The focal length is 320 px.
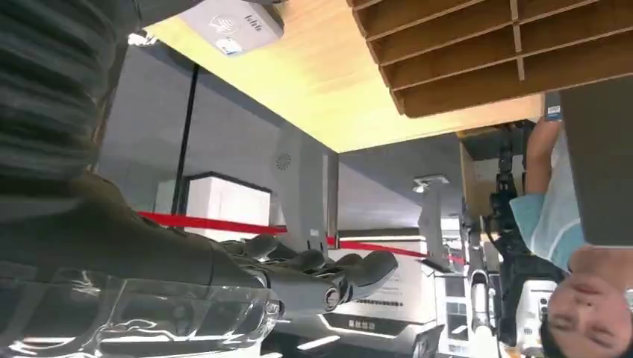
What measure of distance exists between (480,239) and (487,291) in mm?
301

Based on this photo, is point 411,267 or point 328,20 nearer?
point 328,20

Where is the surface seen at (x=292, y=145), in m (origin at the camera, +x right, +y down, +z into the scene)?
(-0.124, -0.179, 1.594)

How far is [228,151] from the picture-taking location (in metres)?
2.872

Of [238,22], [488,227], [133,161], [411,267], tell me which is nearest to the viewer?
[238,22]

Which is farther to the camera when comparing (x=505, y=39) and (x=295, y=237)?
(x=295, y=237)

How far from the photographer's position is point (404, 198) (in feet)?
14.953

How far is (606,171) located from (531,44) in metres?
0.148

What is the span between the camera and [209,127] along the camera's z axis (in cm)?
241.0

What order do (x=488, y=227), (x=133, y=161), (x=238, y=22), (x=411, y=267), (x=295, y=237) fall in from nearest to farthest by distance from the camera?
1. (x=238, y=22)
2. (x=295, y=237)
3. (x=488, y=227)
4. (x=133, y=161)
5. (x=411, y=267)

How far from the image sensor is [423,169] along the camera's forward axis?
10.778ft

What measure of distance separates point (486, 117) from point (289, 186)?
1053 mm

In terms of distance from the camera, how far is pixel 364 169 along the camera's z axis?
333.1 cm

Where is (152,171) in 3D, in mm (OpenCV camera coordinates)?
(-1739, -101, 3395)

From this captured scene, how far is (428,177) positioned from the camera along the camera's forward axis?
137.79 inches

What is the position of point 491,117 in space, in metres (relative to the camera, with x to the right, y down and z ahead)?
(0.316, -0.116, 0.583)

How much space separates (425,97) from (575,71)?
0.110 m

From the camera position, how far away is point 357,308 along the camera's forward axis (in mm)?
7542

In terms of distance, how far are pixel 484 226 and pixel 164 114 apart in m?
2.237

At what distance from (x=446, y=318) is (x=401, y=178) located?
438.8cm

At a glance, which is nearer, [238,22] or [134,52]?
[238,22]

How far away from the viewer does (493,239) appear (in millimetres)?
1948

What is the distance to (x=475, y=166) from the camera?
9.719 feet
